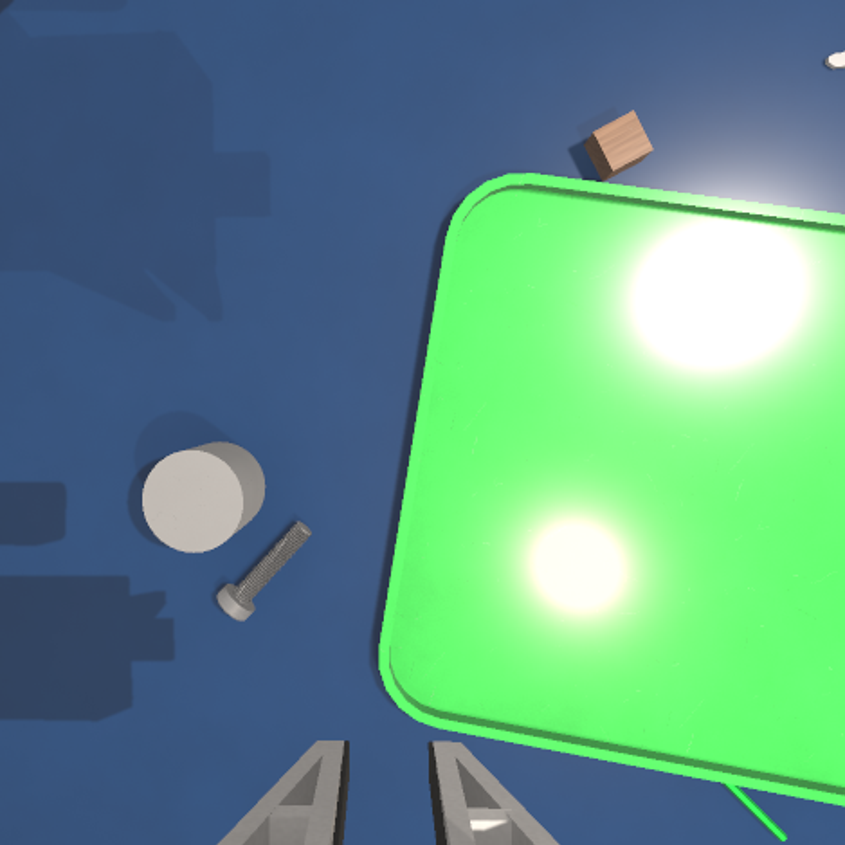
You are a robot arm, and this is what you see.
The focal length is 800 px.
> What distance is the driver bit from the robot's fingertips? No need to be exact.
350mm.
> To point the jaws dead-on at the block, how much should they move horizontally and vertically in the gripper's frame? No need to be exact.
104mm to the right / 168mm up.
> Going 500mm along the direction the fingers point: short of the cylinder still?
No.
> how far is the tray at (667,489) off the gripper line vertically in the hand cam
No need to be exact.
12mm up.
> From the end effector's own viewpoint, up or down to point at the cylinder?
Up.
> how far sideways is the tray from the tool tip
No need to be exact.
134mm to the right.
> Along the approach vector, what's the offset from the TCP to the bolt? No need to be exact.
262mm.
